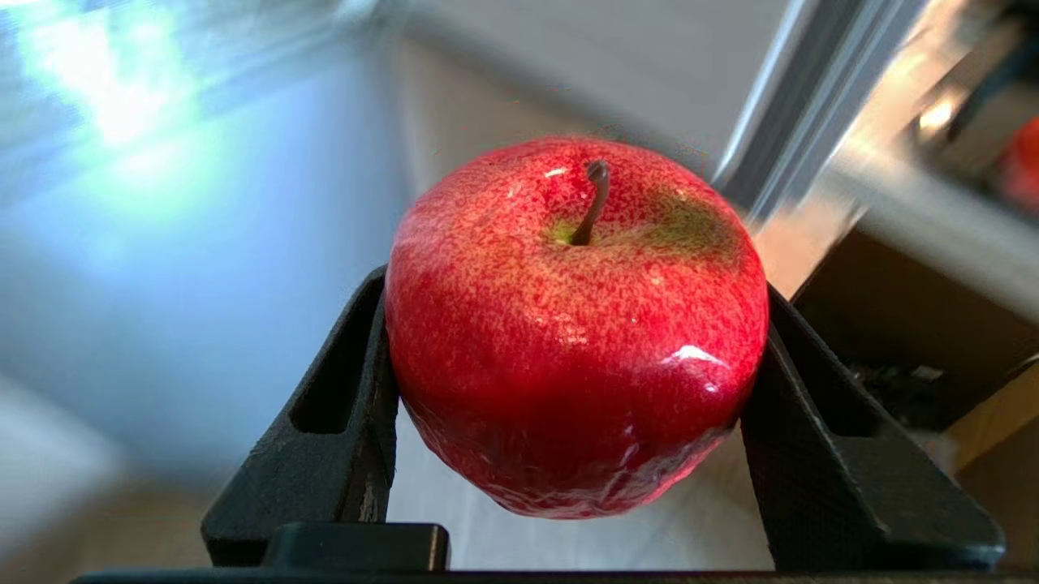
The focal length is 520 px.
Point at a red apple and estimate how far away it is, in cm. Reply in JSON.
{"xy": [575, 349], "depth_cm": 7.1}
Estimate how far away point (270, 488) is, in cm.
6.6
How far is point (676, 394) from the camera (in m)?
0.074
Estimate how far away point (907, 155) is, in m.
0.423
